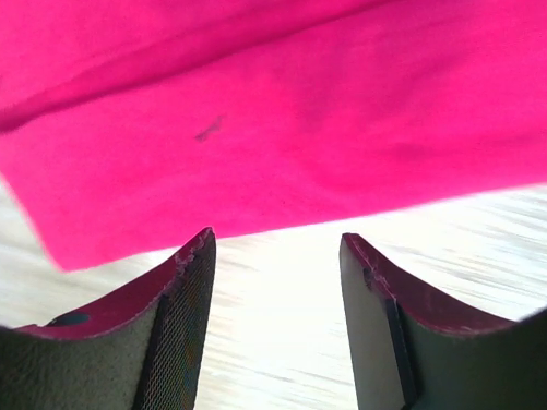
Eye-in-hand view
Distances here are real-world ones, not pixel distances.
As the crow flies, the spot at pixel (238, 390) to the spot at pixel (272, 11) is 10.2 in.
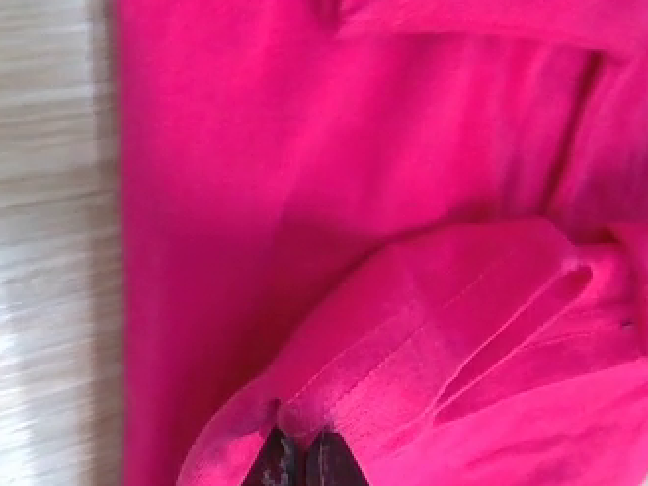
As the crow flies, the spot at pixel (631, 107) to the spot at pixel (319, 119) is 4.0 in.
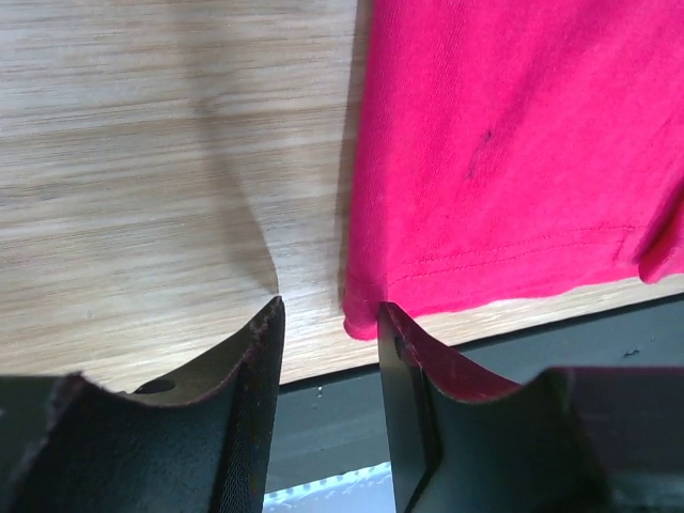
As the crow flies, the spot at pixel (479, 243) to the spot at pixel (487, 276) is 0.8 in.
